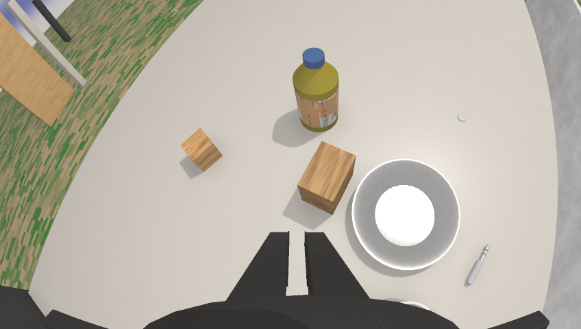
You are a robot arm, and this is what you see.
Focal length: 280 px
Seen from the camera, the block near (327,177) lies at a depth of 36.6 cm.
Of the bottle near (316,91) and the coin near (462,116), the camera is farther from the coin.
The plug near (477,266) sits 33.6 cm from the camera.
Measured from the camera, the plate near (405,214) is 39.4 cm away.
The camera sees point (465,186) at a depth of 40.0 cm.
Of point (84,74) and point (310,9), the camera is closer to point (310,9).
